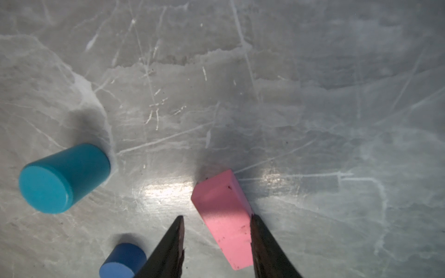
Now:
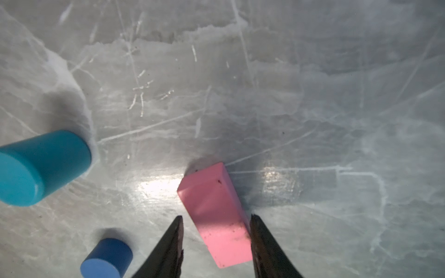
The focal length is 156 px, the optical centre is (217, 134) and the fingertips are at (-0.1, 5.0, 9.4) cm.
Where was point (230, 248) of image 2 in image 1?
[243, 250]
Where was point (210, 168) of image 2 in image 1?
[219, 175]
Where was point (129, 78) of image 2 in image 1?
[146, 96]
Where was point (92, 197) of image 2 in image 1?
[110, 204]
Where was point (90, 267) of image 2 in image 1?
[108, 270]
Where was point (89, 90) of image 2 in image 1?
[110, 107]
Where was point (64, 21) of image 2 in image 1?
[89, 48]
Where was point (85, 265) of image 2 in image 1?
[103, 268]
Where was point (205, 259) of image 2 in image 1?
[215, 262]
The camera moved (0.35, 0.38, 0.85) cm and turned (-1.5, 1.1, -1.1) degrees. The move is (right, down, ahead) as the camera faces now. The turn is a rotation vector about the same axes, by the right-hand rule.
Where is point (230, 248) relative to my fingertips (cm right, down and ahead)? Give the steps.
In image 1: (243, 250)
Lens distortion: small
Corrected for the turn = (243, 250) rotated by (1.5, -1.1, 1.1) degrees = (237, 244)
Shift in x = 237 − 230 = 7 px, too small to triangulate
Estimated depth ≈ 9.5 cm
Right of the camera ≈ 0.8 cm
Down from the camera ≈ 6.5 cm
From the fingertips = (right, down, depth) − fingertips = (0.8, 6.5, 9.5) − (-0.1, 5.0, 9.4) = (0.9, 1.5, 0.1) cm
If I closed now, would that point be between the fingertips? maybe
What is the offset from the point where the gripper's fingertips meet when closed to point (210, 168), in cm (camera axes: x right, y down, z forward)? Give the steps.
In image 1: (219, 175)
Lens distortion: small
Corrected for the turn = (219, 175) rotated by (1.5, -1.1, 1.1) degrees = (215, 171)
Shift in x = 215 − 210 = 5 px, too small to triangulate
Estimated depth ≈ 9.6 cm
Right of the camera ≈ -0.5 cm
Down from the camera ≈ 1.9 cm
From the fingertips = (right, down, depth) − fingertips = (-0.5, 1.9, 9.6) − (-0.1, 5.0, 9.4) = (-0.4, -3.1, 0.2) cm
If I closed now, would that point be between the fingertips? no
